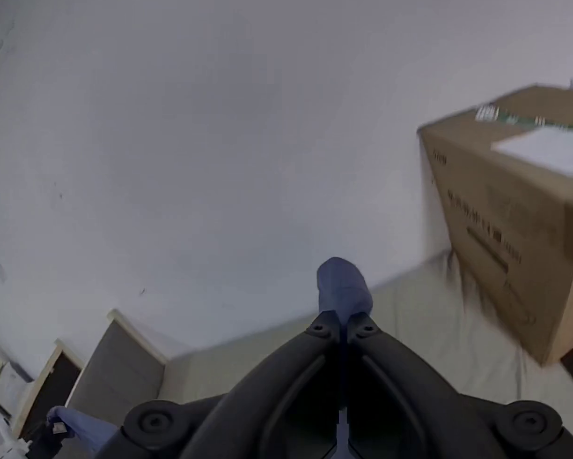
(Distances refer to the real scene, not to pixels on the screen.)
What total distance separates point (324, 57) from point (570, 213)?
2.323 ft

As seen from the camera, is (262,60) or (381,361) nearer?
(381,361)

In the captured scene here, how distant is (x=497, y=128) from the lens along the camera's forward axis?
48.5cm

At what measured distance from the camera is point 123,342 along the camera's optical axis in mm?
1088

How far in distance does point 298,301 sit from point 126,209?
0.75 m

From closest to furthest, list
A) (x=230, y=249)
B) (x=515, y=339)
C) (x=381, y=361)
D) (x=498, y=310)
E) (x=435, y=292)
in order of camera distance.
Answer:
(x=381, y=361), (x=515, y=339), (x=498, y=310), (x=435, y=292), (x=230, y=249)

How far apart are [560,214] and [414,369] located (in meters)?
0.40

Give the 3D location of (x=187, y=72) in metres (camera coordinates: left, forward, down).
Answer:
(0.320, 0.689, -0.455)

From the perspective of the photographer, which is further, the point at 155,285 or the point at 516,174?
the point at 155,285

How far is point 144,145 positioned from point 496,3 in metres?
1.30

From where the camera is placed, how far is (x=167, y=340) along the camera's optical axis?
122.1 cm

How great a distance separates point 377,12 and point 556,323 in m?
0.91

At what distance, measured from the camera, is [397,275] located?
0.97 m

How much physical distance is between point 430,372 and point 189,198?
35.68 inches

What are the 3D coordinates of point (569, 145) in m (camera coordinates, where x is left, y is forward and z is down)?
(-0.524, 0.282, -0.149)

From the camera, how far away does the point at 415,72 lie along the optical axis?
642mm

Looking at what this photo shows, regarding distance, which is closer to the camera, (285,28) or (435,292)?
(285,28)

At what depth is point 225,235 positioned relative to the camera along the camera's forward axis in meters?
0.93

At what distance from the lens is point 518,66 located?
0.56 metres

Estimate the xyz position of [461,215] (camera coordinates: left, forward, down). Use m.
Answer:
(-0.517, 0.672, -0.034)

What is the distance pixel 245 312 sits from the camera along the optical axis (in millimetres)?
1090

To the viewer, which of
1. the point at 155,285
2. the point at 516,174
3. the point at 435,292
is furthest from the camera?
the point at 155,285

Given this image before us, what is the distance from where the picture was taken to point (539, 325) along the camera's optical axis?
37.8cm
